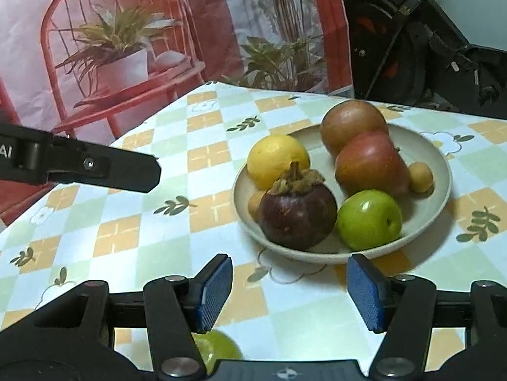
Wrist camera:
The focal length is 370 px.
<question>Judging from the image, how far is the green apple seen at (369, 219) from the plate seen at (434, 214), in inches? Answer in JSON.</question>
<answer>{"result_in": 2.2}</answer>
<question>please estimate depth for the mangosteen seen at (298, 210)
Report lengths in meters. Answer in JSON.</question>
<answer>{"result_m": 0.253}</answer>
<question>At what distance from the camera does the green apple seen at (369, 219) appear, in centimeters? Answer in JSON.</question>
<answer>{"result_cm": 24.6}</answer>
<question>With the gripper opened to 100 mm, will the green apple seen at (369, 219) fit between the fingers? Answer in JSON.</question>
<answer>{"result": true}</answer>
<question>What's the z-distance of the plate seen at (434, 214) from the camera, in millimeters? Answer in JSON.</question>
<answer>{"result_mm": 261}</answer>
